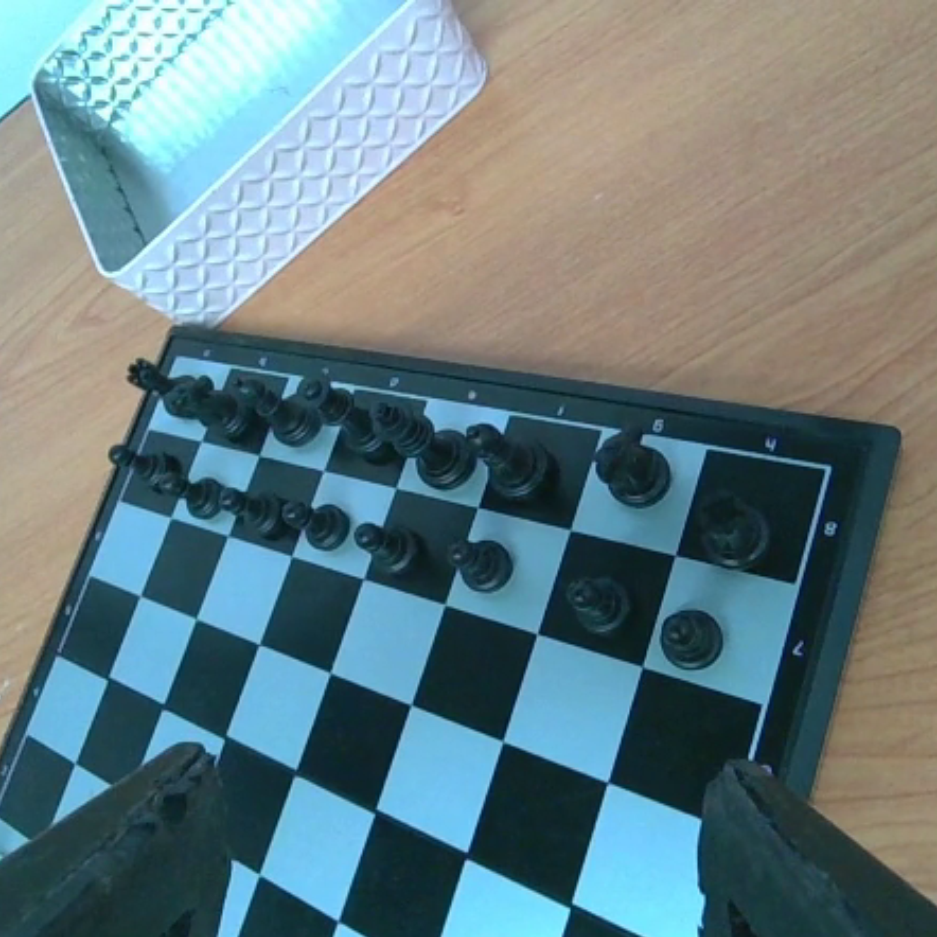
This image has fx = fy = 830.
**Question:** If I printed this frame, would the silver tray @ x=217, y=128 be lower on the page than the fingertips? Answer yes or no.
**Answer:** no

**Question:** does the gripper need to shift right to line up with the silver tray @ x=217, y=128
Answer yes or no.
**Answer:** no

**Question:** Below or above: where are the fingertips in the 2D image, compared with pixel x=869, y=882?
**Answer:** above

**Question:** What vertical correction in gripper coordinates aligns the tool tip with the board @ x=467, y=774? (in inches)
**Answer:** 4.0in down

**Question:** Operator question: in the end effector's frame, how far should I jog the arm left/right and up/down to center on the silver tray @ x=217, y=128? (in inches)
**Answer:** 5.0in left, 1.9in up

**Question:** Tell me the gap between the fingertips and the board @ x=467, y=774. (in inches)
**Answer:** 5.7in

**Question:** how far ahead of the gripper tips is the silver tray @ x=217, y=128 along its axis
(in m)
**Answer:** 0.374m

